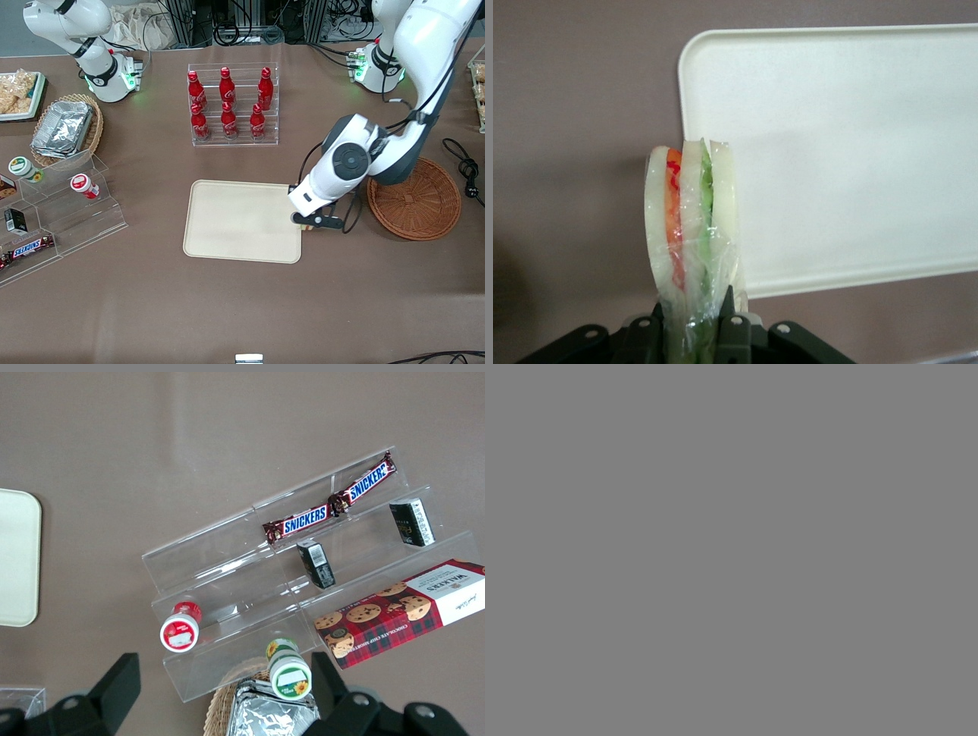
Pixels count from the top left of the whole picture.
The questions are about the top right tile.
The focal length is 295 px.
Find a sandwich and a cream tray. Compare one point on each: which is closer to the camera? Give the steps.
Sandwich: pixel (691, 219), depth: about 15.7 cm
Cream tray: pixel (833, 151), depth: about 30.3 cm
Depths: 15.7 < 30.3
Answer: sandwich
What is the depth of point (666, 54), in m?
0.26
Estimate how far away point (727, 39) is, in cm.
26.4
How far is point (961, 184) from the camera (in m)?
0.33
